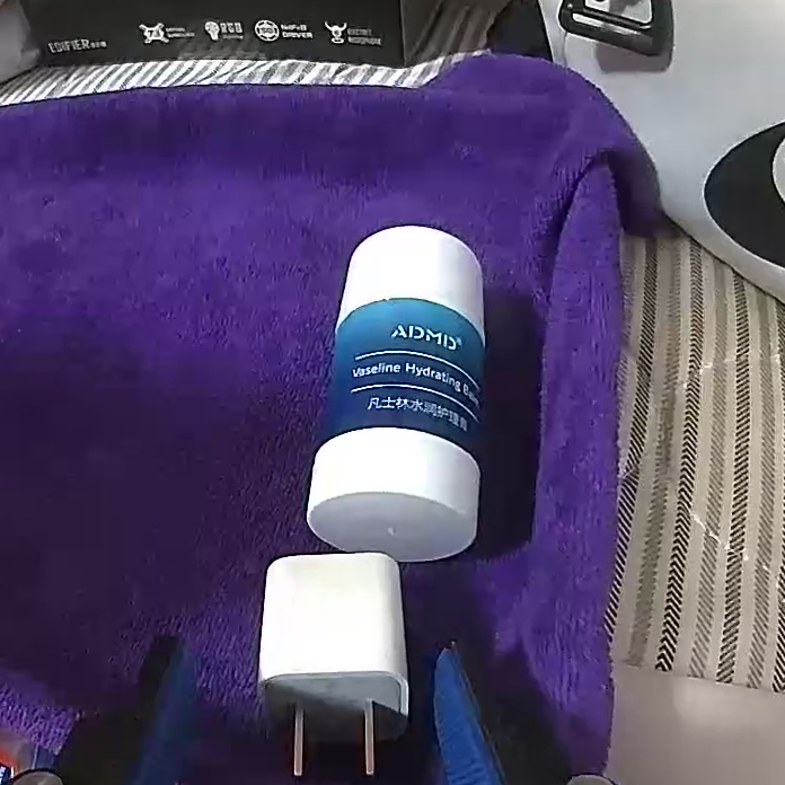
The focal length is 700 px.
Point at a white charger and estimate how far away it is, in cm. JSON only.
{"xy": [334, 640], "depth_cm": 12.1}
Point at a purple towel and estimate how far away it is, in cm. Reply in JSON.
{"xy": [98, 301], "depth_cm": 21.5}
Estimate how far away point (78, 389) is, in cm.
19.7
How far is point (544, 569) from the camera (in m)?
0.128
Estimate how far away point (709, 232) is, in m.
0.181
